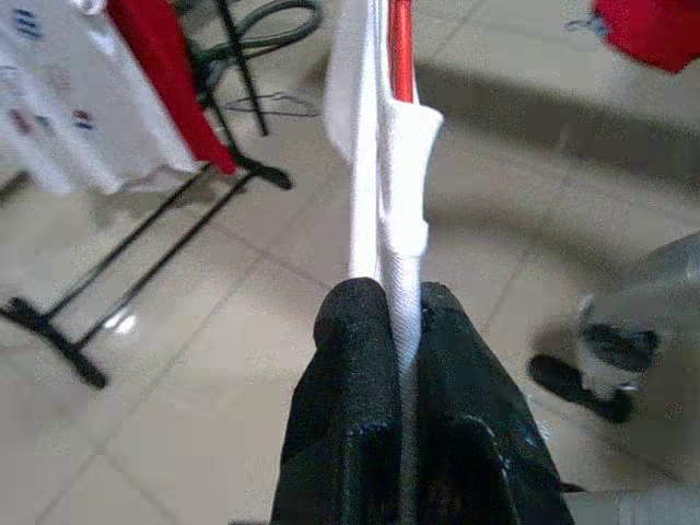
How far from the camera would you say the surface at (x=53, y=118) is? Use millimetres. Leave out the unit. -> 837
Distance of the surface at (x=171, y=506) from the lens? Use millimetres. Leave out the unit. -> 842
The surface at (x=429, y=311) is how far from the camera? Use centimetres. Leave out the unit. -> 7.7
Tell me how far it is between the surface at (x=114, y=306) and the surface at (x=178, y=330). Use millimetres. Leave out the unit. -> 182
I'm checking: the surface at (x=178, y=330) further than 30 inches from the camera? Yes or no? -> yes
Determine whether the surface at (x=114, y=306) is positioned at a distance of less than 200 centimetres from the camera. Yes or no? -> yes
